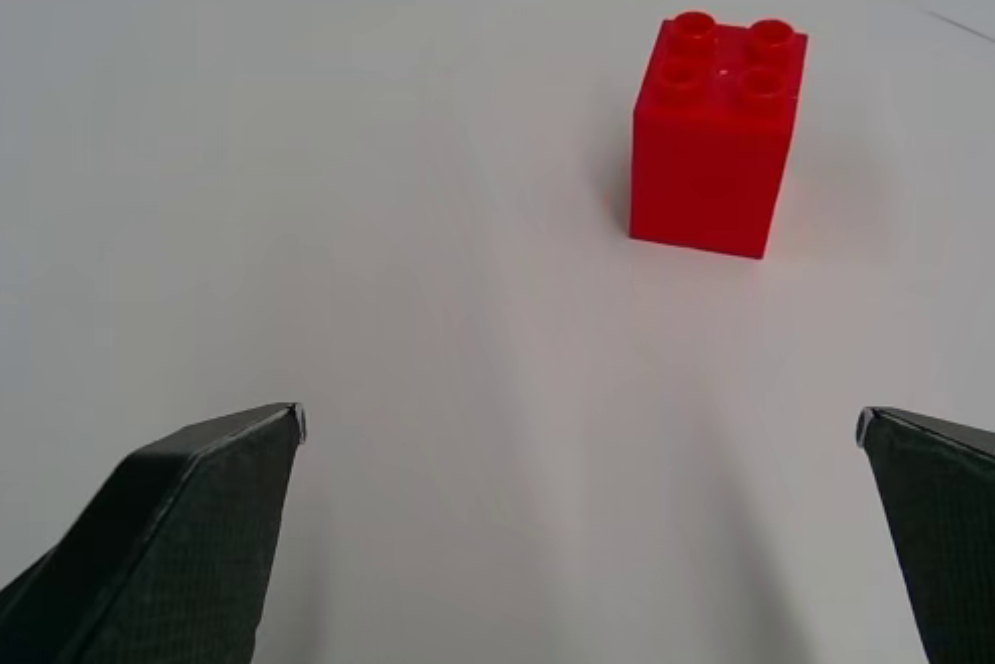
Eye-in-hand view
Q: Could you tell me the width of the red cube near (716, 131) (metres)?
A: roughly 0.030 m
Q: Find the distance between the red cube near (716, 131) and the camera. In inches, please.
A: roughly 6.1 in
